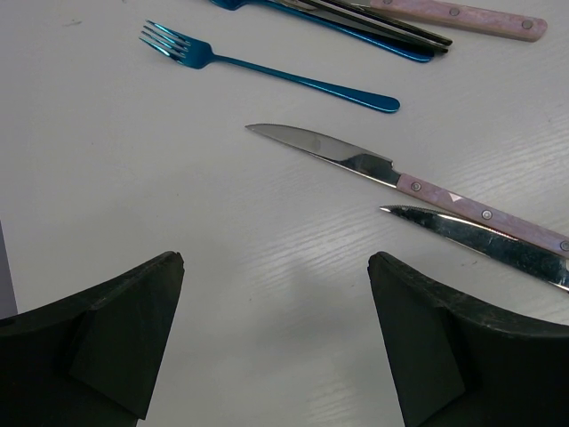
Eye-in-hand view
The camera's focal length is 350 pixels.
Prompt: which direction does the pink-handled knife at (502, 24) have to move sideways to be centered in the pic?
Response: left

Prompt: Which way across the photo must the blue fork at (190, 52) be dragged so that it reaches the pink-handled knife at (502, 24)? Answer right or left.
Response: right

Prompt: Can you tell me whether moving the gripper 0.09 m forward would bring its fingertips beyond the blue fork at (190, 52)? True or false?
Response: false

